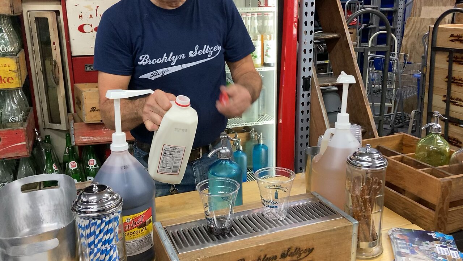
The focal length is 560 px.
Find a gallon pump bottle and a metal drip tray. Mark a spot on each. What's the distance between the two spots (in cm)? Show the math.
Gallon pump bottle: pixel (335, 154), depth ≈ 156.3 cm
Metal drip tray: pixel (249, 226), depth ≈ 140.6 cm
Offset in the image plane ≈ 30.0 cm
Depth offset = 156.3 - 140.6 = 15.7 cm
Straight-line distance = sqrt(offset in the image plane^2 + depth offset^2) = sqrt(30.0^2 + 15.7^2) = 33.9 cm
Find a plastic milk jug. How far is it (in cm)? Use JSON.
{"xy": [173, 142], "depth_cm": 148.0}
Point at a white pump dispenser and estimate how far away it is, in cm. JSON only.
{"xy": [130, 184], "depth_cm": 136.3}
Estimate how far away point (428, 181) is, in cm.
164.4
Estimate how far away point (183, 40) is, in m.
1.880
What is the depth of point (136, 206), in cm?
137.2
